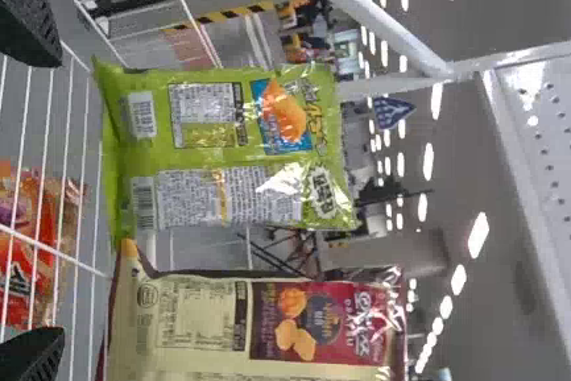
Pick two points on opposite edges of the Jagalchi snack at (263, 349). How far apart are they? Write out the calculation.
Real size ≈ 23.3 cm
Edges: (111, 341), (404, 357)
Size in pixels = √((404 − 111)² + (357 − 341)²) = 293 px
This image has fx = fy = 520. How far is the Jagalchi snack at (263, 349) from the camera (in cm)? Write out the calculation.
Distance from the camera = focal length × real size / size in pixels = 520 × 23.3 / 293 = 41.4 cm
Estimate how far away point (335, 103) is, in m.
0.517
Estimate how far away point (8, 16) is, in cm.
13.1
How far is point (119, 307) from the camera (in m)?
0.390
